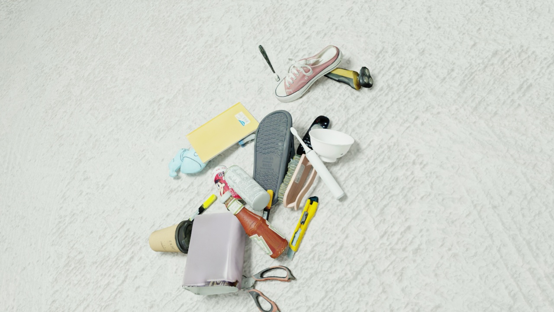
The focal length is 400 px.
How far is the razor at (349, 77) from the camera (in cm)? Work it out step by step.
Opposite edges: (324, 76), (370, 73)
Real size across the line of sight ≈ 13.1 cm
Size in pixels = √((370 − 324)² + (76 − 73)²) = 46 px
Distance = focal length × real size ÷ size in pixels = 400 × 13.1 ÷ 46 = 113.9 cm
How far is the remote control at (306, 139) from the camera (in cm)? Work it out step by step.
Opposite edges: (326, 116), (297, 154)
Real size across the line of sight ≈ 13.3 cm
Size in pixels = √((326 − 297)² + (154 − 116)²) = 48 px
Distance = focal length × real size ÷ size in pixels = 400 × 13.3 ÷ 48 = 110.8 cm
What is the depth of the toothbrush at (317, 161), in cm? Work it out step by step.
Opposite edges: (291, 127), (341, 198)
Real size across the line of sight ≈ 22.2 cm
Size in pixels = √((341 − 291)² + (198 − 127)²) = 87 px
Distance = focal length × real size ÷ size in pixels = 400 × 22.2 ÷ 87 = 102.1 cm
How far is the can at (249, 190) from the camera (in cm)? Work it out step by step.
Opposite edges: (226, 169), (266, 206)
Real size across the line of sight ≈ 14.5 cm
Size in pixels = √((266 − 226)² + (206 − 169)²) = 54 px
Distance = focal length × real size ÷ size in pixels = 400 × 14.5 ÷ 54 = 107.4 cm
